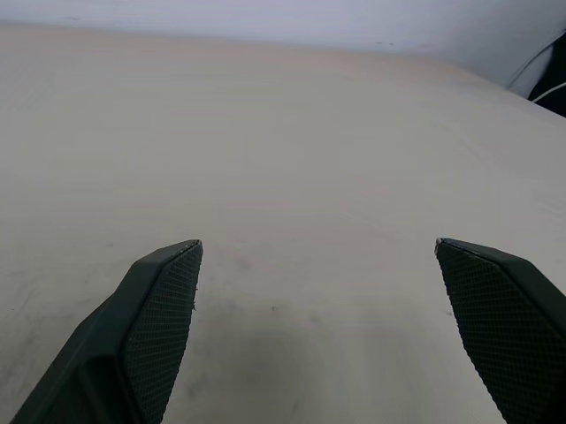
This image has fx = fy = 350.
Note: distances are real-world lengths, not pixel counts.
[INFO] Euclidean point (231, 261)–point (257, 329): 4.3 cm.
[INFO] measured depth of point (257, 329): 14.5 cm.
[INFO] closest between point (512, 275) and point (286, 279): Point (512, 275).
